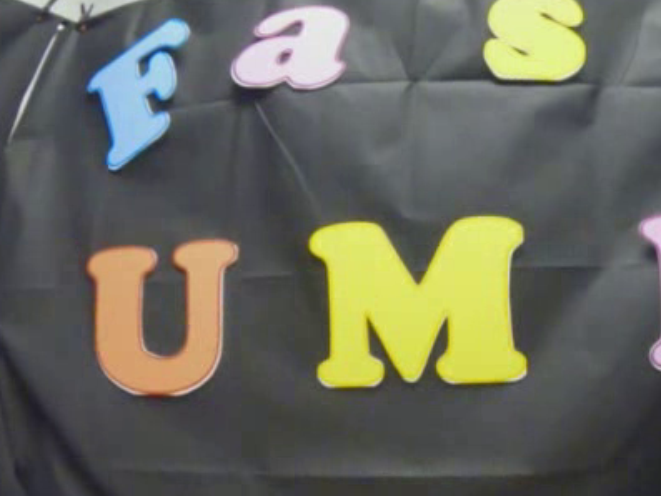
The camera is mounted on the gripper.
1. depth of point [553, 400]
It's roughly 73.7 cm from the lens.
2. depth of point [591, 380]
It's roughly 72.8 cm from the lens.
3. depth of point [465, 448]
It's roughly 75.7 cm from the lens.
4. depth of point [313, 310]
It's roughly 85.2 cm from the lens.
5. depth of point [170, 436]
It's roughly 87.3 cm from the lens.
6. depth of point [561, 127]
It's roughly 81.2 cm from the lens.
